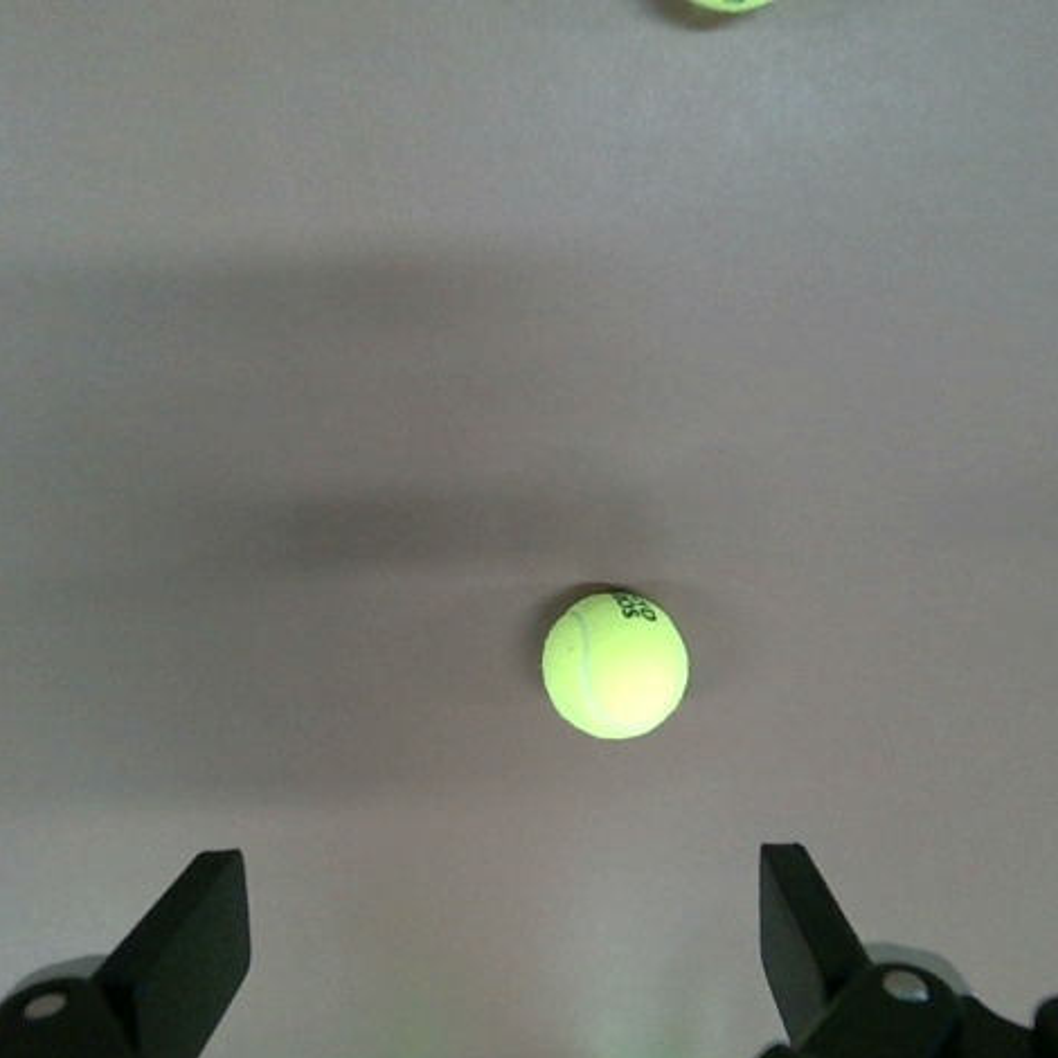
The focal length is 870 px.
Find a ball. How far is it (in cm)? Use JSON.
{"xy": [617, 662], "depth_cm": 38.2}
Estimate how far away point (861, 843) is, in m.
0.491
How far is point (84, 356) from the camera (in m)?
0.379
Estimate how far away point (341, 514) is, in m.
0.410
